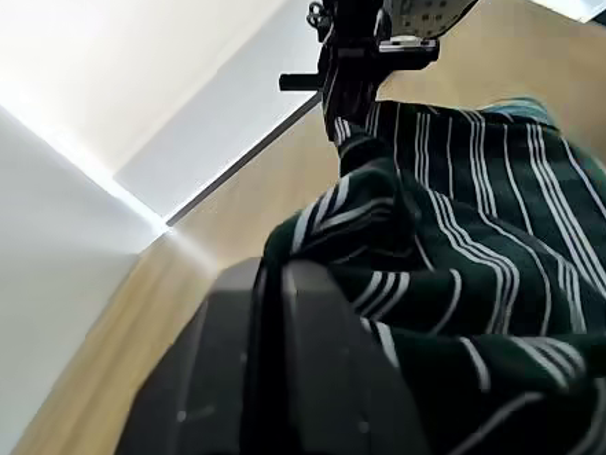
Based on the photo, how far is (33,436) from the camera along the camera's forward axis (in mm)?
585

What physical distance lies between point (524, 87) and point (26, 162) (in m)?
0.932

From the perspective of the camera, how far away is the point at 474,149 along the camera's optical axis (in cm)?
30.1

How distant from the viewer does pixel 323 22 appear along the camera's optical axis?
0.312m

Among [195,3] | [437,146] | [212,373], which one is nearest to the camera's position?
[212,373]

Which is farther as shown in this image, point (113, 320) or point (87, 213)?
point (87, 213)

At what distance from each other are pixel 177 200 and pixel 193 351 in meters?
0.994

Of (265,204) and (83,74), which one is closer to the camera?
(265,204)

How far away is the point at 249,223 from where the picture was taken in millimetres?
609

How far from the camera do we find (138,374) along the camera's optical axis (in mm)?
490

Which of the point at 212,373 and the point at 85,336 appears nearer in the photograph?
the point at 212,373

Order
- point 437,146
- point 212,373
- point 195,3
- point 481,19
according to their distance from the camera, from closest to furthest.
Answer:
point 212,373 → point 437,146 → point 481,19 → point 195,3

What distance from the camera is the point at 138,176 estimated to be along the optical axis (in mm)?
970

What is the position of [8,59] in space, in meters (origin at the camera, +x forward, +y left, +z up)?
(0.814, 0.613, 0.350)

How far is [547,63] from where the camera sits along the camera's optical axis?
39.3cm

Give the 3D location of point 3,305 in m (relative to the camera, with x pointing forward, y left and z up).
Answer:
(0.722, 0.549, -0.144)

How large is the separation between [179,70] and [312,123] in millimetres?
326

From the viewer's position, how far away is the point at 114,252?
37.45 inches

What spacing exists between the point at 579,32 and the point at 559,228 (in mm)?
246

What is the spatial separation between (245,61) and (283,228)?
2.694 ft

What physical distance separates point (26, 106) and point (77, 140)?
0.402 feet

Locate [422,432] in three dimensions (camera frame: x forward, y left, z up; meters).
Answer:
(0.057, -0.016, -0.027)

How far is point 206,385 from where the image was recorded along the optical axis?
2.38 inches
